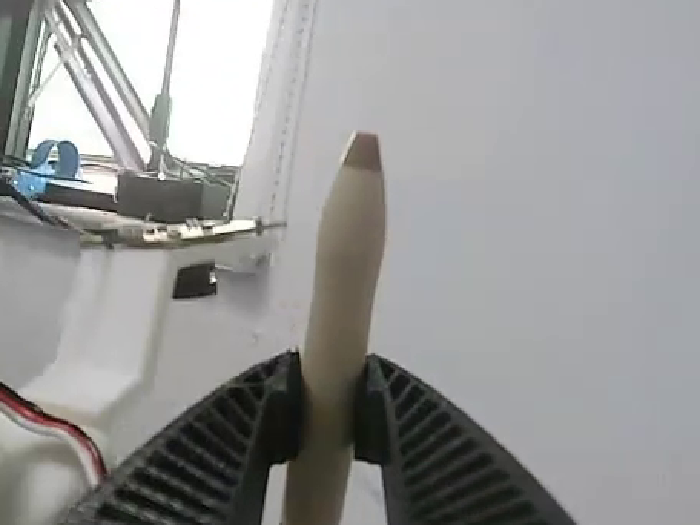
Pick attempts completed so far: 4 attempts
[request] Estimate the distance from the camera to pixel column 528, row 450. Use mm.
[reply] about 578 mm
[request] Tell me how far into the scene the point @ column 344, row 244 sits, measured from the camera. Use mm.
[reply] about 118 mm
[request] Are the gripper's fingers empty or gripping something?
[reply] Gripping something
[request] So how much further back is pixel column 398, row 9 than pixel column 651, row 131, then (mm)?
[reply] about 162 mm
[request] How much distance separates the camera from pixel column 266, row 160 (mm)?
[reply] about 792 mm
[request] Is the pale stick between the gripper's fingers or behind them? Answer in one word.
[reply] Between
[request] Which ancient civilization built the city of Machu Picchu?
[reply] The Inca civilization built Machu Picchu.
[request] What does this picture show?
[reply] Two dark ribbed gripper fingers hold a pale, tapered stick in front of a plain light surface, with white parts, wires and a bright window on the left.
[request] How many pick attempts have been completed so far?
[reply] 4 attempts
